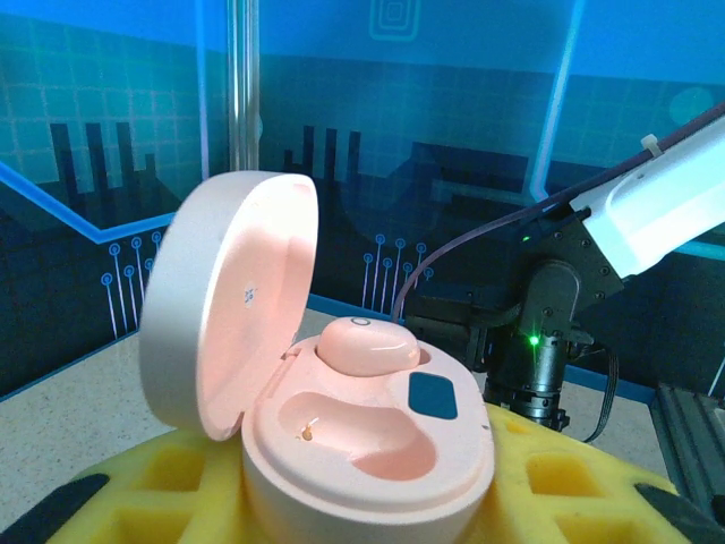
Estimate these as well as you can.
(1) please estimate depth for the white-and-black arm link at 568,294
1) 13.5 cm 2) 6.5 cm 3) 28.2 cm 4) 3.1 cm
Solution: 3
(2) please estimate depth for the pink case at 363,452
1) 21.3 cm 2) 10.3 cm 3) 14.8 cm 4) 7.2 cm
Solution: 4
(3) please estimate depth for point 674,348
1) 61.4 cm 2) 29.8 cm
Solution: 1
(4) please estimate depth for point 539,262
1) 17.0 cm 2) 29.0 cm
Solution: 2
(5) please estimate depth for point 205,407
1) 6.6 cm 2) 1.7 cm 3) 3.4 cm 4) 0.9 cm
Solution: 1
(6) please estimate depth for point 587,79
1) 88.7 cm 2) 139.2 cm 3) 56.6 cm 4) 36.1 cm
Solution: 3
